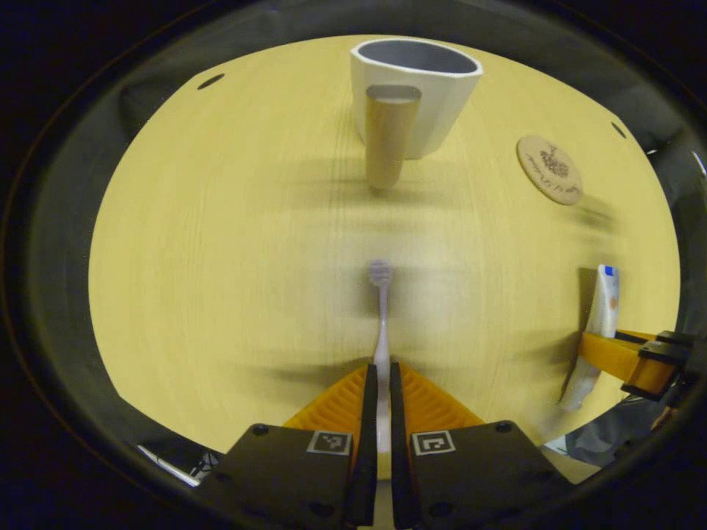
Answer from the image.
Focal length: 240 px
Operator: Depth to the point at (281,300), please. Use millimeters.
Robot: 171mm
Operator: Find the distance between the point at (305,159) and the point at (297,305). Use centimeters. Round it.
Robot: 14cm
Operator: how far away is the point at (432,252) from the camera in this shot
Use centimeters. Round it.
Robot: 17cm
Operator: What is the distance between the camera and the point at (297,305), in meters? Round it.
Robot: 0.17m
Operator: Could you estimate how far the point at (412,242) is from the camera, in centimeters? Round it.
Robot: 17cm
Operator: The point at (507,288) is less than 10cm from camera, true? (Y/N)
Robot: N
